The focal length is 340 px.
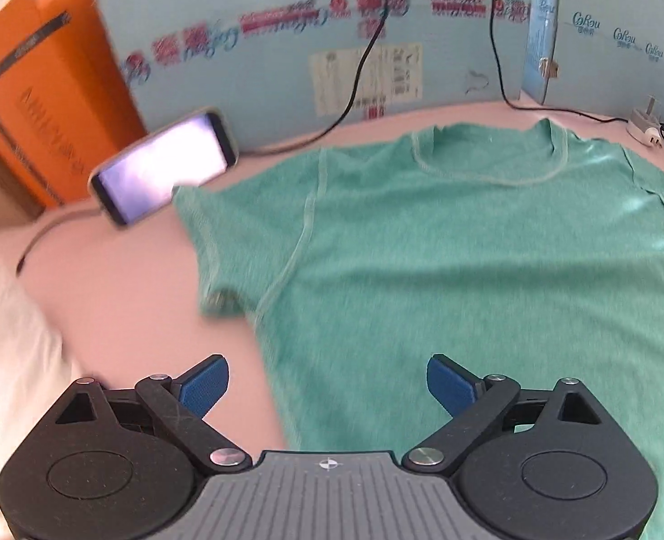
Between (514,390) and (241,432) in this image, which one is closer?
(514,390)

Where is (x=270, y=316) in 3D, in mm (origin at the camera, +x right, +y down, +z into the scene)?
(-39, 29, 211)

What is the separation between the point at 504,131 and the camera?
0.32m

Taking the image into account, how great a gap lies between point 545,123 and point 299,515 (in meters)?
0.43

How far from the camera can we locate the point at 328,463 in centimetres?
5.9

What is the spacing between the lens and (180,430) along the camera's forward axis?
0.07m

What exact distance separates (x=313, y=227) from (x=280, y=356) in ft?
0.35

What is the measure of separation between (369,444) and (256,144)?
306 millimetres

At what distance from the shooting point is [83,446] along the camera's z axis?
5.2 cm

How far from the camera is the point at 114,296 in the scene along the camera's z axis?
0.24 m

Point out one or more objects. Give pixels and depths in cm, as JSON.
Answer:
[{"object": "green T-shirt", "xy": [450, 256], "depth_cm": 22.6}, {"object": "pink tabletop", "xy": [124, 292], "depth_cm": 24.7}]

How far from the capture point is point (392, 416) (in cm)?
16.6

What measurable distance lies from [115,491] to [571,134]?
18.29 inches

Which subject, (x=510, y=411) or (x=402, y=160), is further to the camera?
(x=402, y=160)

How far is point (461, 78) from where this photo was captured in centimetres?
34.0

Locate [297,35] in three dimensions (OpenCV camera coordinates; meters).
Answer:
(-0.031, -0.222, 0.263)

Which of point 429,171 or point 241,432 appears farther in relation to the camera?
point 429,171

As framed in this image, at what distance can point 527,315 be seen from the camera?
19.3 centimetres
